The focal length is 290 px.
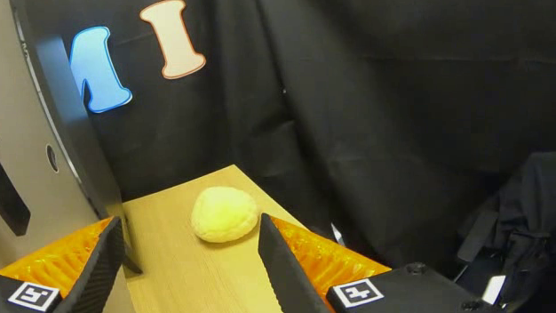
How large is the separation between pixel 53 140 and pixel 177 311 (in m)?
0.479

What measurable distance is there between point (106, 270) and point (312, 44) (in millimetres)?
897

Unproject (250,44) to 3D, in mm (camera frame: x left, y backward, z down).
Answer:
(82, -948, -453)

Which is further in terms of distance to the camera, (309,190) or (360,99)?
(309,190)

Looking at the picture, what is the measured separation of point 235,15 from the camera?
0.905 metres

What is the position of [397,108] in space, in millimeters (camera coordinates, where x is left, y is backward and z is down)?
(-367, -797, -141)

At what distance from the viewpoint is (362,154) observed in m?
0.922

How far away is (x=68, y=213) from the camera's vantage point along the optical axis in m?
0.287

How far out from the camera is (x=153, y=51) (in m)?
0.815

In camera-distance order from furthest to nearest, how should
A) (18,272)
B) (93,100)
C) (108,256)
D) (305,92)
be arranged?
(305,92)
(93,100)
(108,256)
(18,272)

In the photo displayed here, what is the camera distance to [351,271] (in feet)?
0.354

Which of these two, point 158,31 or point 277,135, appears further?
point 277,135

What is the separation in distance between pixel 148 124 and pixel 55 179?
638mm

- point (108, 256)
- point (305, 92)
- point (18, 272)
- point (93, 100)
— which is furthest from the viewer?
point (305, 92)

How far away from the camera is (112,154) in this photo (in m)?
0.837

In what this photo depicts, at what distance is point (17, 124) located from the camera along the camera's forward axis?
0.672ft

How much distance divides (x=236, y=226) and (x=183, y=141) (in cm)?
46.2

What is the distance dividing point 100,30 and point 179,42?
0.922ft

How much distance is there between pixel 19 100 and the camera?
0.721 ft

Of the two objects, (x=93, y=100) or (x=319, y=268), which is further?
(x=93, y=100)

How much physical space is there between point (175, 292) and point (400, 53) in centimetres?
88.9

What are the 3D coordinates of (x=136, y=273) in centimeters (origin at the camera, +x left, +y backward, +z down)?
(32.6, -61.5, 36.0)

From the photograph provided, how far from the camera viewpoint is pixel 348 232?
1.077 m
